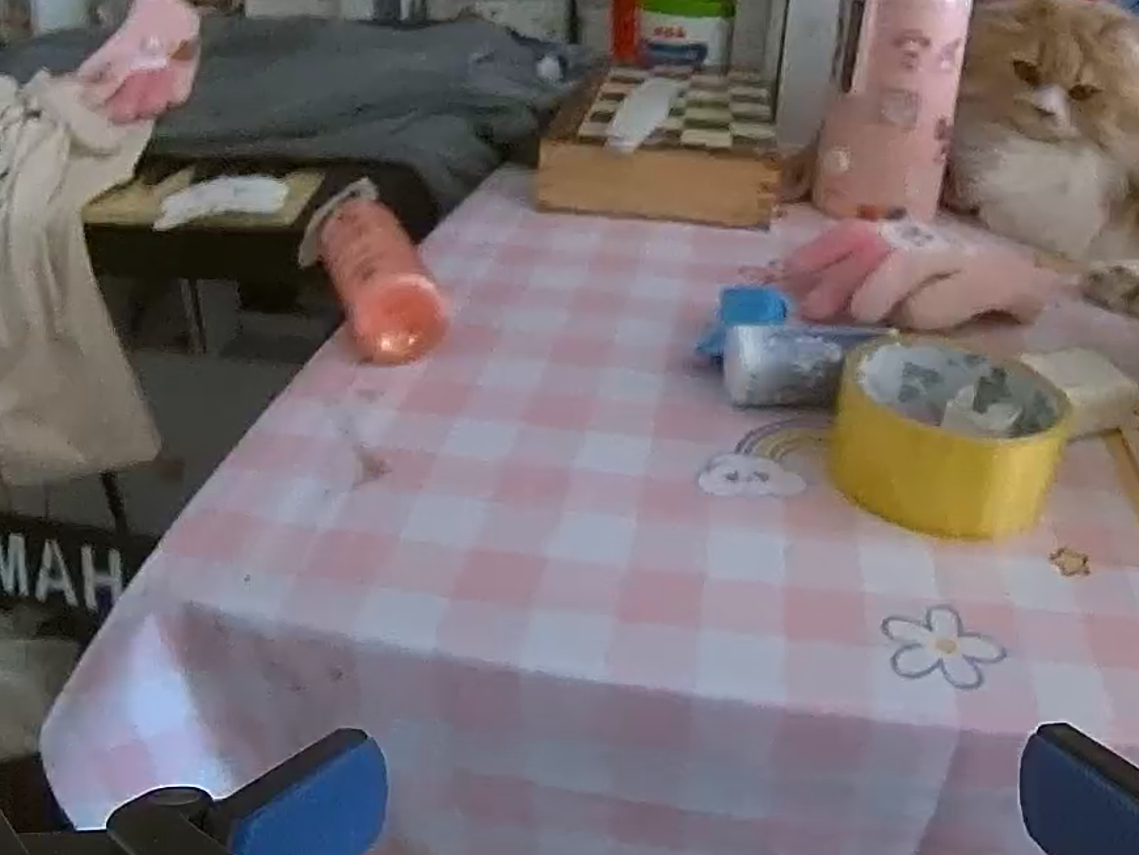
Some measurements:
Please say whether the yellow tape roll is too wide for gripper fingers that open to 20 centimetres. Format: JSON Answer: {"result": false}
When the ginger cat is moved to the pink canister, does it go right or left in the photo? Format: JSON Answer: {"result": "left"}
quick one: does the ginger cat move right or left to get to the blue-capped tube? Format: JSON Answer: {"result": "left"}
Seen in the photo, is the orange bottle positioned left or right of the yellow tape roll? Format: JSON Answer: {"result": "left"}
For a robot that picked up the orange bottle, which way would it carry it to reach the chessboard box seen at (665, 151), left or right in the frame? Format: JSON Answer: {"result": "right"}
Pick the pink glove as your reference: is the orange bottle to the left or to the right in the frame? Format: JSON Answer: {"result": "left"}
To get to the pink canister, does the blue-capped tube need to travel up or down in the frame? Format: JSON Answer: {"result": "up"}
